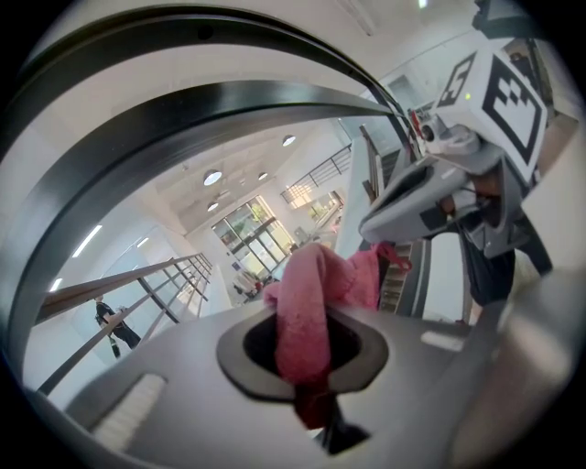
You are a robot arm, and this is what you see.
Seen from the camera, the spot at pixel (365, 195) lies further off than the spot at pixel (253, 104) by about 2.8m.
Looking at the spot at pixel (357, 147) and the spot at pixel (358, 203), the one further back is the spot at pixel (357, 147).
From the spot at pixel (176, 238) to the spot at pixel (348, 207) it is 5.2m.
